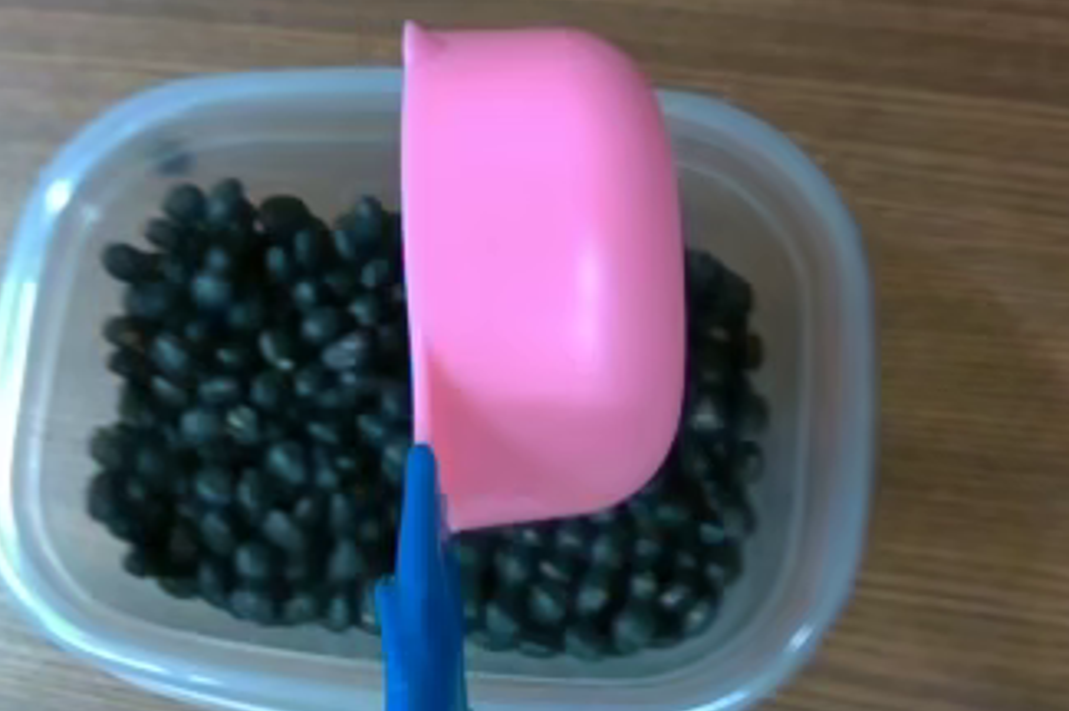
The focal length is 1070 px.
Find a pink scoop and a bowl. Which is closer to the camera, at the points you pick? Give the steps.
Pink scoop: at (544, 278), depth ~ 12.5 cm
Bowl: at (297, 130), depth ~ 21.0 cm
Comparison: 12.5 < 21.0
Closer to the camera: pink scoop
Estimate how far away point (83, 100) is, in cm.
29.3
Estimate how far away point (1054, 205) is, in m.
0.252
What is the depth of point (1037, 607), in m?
0.238
